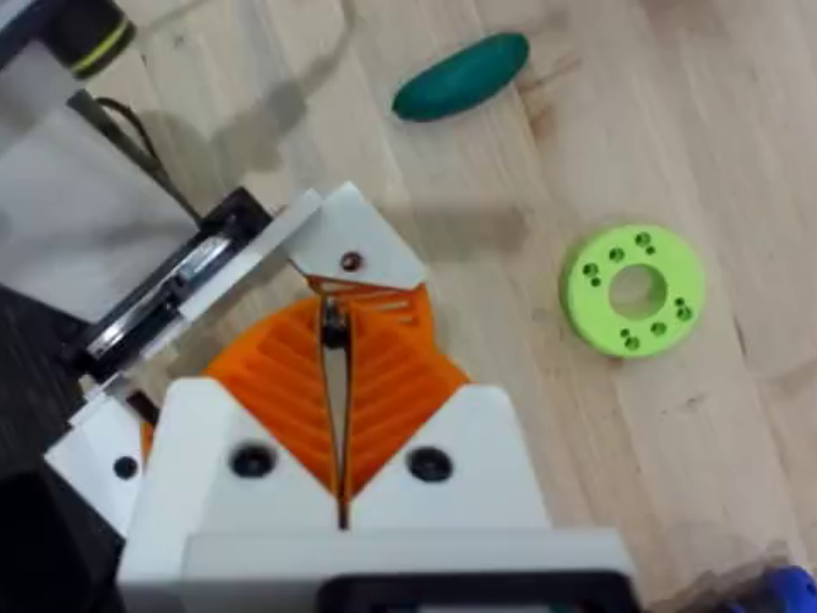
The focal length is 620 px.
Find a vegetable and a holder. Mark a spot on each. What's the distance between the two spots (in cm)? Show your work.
Vegetable: at (462, 77), depth ~ 38.6 cm
Holder: at (171, 292), depth ~ 24.4 cm
Offset across the image ~ 19.8 cm
Depth offset = 38.6 - 24.4 = 14.2 cm
Straight-line distance = sqrt(offset across the image**2 + depth offset**2) = sqrt(19.8**2 + 14.2**2) = 24.4 cm
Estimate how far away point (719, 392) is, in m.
0.434
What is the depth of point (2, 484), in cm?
154.2
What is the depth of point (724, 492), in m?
0.444
